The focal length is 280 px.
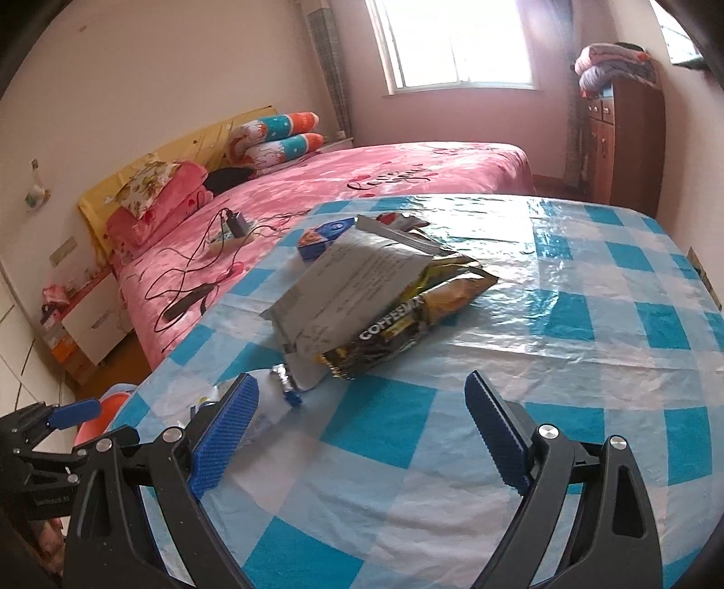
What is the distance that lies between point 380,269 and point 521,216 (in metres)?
0.241

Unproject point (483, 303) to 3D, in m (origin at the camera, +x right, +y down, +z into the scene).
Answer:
(0.097, 0.003, 0.213)

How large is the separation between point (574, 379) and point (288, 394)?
0.186 meters

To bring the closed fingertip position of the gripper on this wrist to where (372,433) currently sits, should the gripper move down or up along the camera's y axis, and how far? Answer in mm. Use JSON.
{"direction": "down", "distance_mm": 42}

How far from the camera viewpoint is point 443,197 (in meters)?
0.410

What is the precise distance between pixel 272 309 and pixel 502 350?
18.4 centimetres

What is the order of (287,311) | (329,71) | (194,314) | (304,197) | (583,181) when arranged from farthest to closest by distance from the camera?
(329,71) → (583,181) → (304,197) → (194,314) → (287,311)

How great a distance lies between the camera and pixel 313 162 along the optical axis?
1696 mm

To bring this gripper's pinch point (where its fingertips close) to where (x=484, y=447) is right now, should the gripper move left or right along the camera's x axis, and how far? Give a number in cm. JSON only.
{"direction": "right", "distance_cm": 6.4}

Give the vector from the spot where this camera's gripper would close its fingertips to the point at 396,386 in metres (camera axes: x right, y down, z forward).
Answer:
(0.019, 0.020, 0.044)

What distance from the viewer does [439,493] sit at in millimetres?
113

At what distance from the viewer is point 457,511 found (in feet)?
0.337

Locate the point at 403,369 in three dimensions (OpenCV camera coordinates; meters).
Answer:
(0.026, 0.047, 0.183)

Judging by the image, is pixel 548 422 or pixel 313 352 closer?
pixel 548 422

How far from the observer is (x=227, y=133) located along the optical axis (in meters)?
1.838

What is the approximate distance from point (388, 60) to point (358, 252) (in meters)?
2.964

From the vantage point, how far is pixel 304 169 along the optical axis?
1.544m

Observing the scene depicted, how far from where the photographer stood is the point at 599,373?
0.133 meters

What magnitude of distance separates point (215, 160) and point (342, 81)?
1.605 m

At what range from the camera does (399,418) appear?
155mm

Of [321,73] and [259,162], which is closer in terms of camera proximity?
[259,162]

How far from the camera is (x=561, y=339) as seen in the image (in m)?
0.164

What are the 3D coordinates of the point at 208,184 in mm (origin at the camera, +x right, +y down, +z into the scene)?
(-1062, -782, 1556)

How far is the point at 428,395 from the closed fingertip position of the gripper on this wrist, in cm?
5.6

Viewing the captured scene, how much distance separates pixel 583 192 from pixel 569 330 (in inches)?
92.69

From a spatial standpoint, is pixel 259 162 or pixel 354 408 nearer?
pixel 354 408

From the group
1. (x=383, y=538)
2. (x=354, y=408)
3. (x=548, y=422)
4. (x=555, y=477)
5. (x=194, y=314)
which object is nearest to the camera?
(x=555, y=477)
